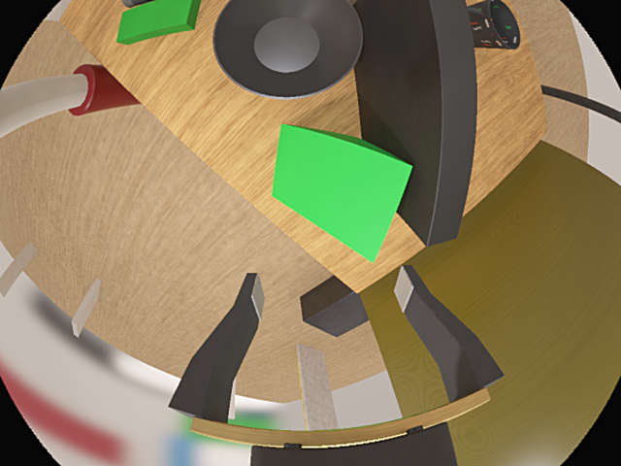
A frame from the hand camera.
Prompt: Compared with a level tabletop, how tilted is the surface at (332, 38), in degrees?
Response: 50

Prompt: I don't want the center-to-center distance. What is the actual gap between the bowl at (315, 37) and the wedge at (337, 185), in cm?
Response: 4.3

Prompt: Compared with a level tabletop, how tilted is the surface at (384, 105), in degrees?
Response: 90

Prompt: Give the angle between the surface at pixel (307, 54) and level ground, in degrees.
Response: 0

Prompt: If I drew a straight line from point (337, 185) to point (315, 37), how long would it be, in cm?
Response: 20.4

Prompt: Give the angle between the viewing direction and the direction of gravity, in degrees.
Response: 35

